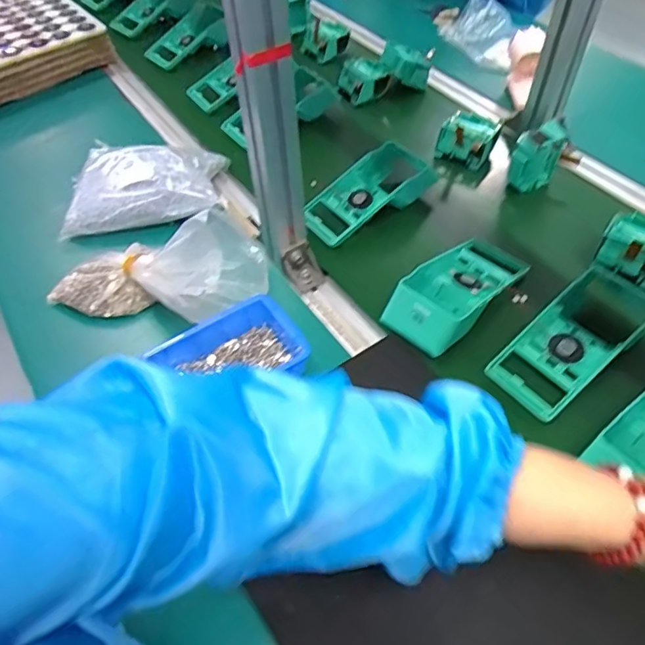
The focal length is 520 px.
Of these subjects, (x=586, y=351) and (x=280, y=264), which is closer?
(x=586, y=351)

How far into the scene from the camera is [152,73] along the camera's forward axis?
3.495ft

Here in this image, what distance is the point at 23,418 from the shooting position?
0.773ft

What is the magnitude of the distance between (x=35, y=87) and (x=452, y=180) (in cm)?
74.8

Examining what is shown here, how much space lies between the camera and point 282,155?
1.752ft

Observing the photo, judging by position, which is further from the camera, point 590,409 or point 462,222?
point 462,222

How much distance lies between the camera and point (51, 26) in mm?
950

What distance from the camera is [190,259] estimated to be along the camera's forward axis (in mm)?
544

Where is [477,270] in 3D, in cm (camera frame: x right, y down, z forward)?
(18.2, -6.1, 61.5)

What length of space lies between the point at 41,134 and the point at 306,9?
56.2 centimetres

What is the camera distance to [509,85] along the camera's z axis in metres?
0.880

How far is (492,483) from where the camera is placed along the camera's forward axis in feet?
0.933

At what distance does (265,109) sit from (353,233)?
0.731 ft

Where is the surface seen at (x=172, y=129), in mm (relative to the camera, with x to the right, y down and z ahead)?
(-265, -340, 925)

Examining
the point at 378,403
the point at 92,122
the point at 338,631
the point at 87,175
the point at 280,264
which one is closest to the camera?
the point at 378,403

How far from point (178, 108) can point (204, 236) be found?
2.140ft

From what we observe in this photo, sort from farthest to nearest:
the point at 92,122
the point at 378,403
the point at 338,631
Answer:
the point at 92,122 → the point at 338,631 → the point at 378,403

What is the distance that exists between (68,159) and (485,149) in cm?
77.2

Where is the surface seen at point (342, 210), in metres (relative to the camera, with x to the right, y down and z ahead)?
(0.027, -0.149, 0.696)

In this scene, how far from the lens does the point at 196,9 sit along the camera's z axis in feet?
3.470

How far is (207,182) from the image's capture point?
706mm

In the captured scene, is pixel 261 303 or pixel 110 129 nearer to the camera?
pixel 261 303

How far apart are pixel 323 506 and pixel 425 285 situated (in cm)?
35.0
